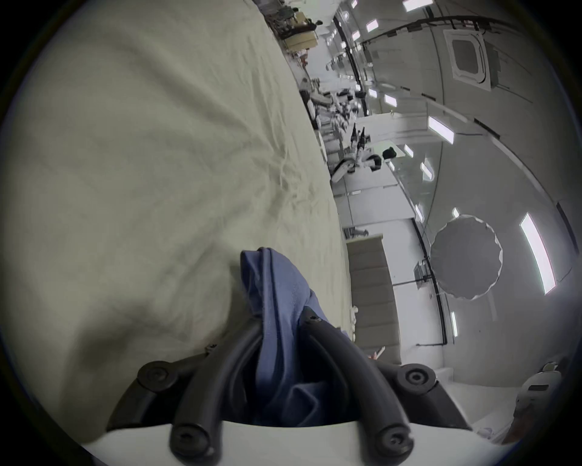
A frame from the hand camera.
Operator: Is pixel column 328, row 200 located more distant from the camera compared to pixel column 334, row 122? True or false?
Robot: false
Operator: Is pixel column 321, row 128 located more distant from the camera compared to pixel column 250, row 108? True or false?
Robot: true
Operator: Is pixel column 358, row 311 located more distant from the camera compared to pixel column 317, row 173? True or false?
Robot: true
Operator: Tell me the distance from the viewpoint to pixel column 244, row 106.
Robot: about 14.6 centimetres
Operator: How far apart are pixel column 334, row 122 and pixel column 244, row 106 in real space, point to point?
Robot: about 481.7 centimetres
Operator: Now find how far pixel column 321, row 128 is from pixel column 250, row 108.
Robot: about 538.2 centimetres
